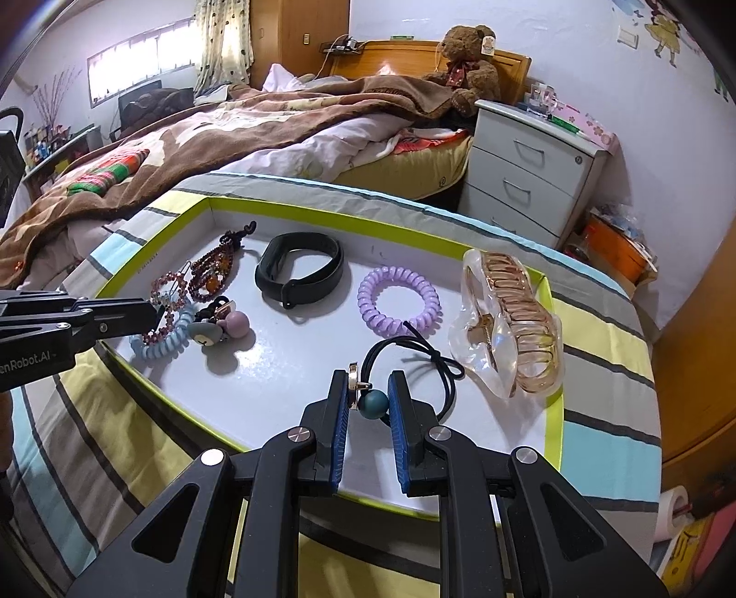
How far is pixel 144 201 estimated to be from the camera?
0.39 m

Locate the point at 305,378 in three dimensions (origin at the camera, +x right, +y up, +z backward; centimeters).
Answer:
(-3.1, -3.5, -14.0)

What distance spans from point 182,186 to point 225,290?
258mm

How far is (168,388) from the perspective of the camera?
12.6cm

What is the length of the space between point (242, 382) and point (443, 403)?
0.10 m

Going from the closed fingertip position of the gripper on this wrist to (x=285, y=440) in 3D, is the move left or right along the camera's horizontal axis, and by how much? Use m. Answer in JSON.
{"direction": "left", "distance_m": 0.024}

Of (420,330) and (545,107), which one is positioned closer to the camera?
(420,330)

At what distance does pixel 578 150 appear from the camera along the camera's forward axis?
499 mm

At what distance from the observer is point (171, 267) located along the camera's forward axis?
18.8 centimetres

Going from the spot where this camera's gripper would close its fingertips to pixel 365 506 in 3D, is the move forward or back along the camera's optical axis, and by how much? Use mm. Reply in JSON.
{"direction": "back", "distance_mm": 28}

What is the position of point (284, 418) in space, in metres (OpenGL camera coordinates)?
(-0.039, -0.053, -0.125)

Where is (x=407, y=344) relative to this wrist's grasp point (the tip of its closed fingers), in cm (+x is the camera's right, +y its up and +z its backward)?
(2.1, 1.7, -2.3)

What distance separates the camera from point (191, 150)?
0.51 metres

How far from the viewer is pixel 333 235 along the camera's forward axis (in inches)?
7.67

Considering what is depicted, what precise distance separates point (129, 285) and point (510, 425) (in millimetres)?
263

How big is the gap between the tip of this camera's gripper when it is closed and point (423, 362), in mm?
38

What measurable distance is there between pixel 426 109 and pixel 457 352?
96.1 centimetres

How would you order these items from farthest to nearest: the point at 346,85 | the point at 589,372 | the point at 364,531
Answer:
1. the point at 346,85
2. the point at 589,372
3. the point at 364,531

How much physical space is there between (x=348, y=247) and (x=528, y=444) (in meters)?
0.17

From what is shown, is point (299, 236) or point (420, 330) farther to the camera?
point (299, 236)

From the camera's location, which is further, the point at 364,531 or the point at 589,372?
the point at 589,372

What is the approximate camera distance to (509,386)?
0.331 feet

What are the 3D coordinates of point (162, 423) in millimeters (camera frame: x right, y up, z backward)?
(-110, -62, -115)

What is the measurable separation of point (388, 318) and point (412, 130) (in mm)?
832

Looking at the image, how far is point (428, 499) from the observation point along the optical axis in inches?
4.06

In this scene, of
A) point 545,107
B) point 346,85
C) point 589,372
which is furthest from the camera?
point 346,85

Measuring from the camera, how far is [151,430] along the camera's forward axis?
0.364 ft
